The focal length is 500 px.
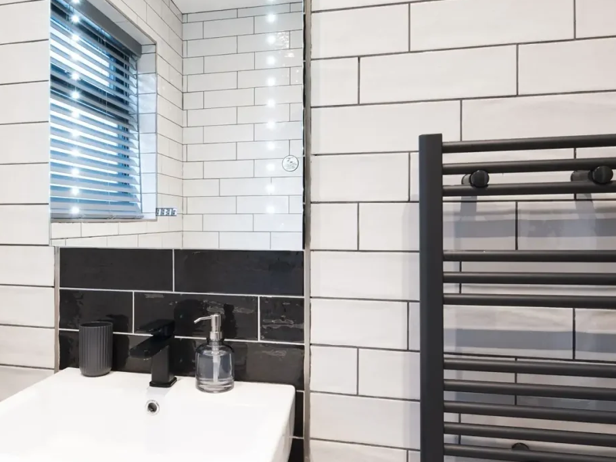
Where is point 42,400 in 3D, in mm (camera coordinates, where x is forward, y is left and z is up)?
(950, 543, -347)

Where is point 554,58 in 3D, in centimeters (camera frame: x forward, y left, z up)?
(99, -44, 31)

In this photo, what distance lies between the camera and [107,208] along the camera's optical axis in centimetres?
113

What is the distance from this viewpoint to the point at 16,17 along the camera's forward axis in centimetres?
107

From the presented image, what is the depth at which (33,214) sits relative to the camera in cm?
108

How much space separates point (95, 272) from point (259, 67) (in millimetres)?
580

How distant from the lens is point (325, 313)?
40.4 inches

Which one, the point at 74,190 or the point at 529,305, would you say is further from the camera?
the point at 74,190

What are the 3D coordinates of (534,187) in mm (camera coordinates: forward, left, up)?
(896, -363, 73)

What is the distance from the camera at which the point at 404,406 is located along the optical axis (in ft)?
3.33

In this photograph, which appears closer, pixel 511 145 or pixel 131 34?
pixel 511 145

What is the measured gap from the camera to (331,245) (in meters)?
1.02

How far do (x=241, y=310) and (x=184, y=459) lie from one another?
1.01 ft

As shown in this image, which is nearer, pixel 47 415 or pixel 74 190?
pixel 47 415

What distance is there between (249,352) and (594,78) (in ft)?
2.69

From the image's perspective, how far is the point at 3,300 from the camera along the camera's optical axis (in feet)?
3.58

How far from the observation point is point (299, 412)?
1.04 metres

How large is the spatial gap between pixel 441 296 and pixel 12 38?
3.57 ft

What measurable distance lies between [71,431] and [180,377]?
9.6 inches

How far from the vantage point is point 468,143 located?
2.94 feet

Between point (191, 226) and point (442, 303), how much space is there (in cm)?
52
